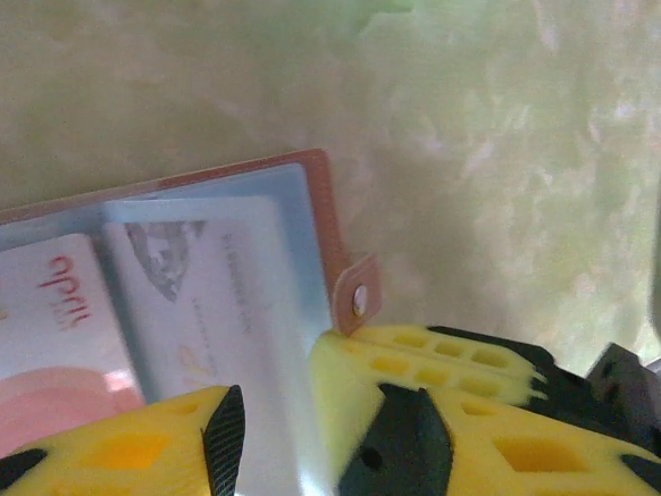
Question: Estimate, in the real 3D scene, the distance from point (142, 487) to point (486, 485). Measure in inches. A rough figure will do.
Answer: It comes to 2 inches.

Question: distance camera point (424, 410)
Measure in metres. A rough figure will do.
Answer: About 0.09 metres.

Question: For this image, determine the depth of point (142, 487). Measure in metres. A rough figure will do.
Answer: Approximately 0.06 metres.

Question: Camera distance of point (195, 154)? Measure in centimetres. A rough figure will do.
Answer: That's 14 centimetres.

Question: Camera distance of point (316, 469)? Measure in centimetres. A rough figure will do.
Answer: Maybe 13 centimetres.

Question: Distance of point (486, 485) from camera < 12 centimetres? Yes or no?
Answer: Yes

